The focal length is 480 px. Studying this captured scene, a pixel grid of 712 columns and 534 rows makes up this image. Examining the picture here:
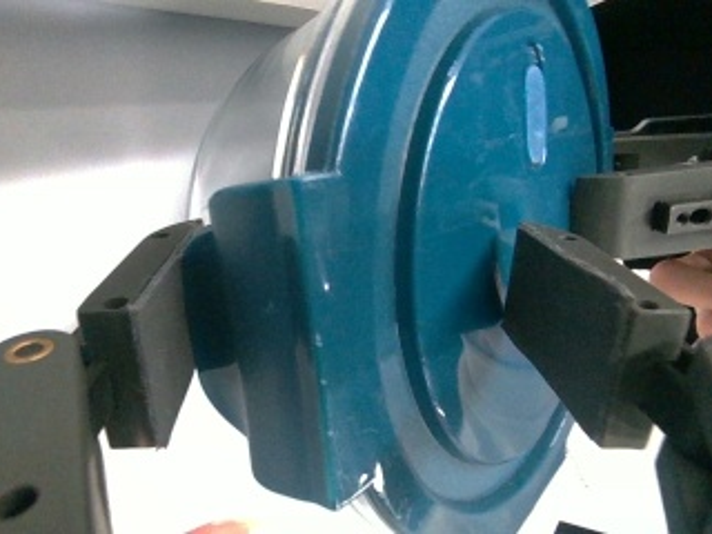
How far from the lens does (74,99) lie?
114 mm

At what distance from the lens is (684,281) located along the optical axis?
0.682 feet

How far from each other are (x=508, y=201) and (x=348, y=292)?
52mm

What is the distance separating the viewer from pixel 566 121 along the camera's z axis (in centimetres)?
13.9

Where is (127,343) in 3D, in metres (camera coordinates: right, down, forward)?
(-0.034, 0.011, 0.070)

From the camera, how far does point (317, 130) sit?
0.261ft

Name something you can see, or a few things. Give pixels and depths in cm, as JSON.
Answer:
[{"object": "lid", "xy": [457, 256], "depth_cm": 9.7}]

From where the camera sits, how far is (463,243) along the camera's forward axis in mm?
99

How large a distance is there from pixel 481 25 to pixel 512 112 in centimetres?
2.1

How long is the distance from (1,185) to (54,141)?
0.054 ft

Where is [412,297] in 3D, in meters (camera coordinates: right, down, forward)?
(0.010, 0.005, 0.089)

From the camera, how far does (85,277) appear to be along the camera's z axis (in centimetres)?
11.2

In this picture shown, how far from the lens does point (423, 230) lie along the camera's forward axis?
0.088 meters

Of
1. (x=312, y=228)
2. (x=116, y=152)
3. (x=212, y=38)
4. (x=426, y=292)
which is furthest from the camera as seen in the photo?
(x=212, y=38)

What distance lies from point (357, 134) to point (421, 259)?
0.025 meters

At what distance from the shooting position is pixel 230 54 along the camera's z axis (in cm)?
15.2

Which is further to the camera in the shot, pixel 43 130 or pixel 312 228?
pixel 43 130

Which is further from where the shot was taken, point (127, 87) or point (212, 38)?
point (212, 38)
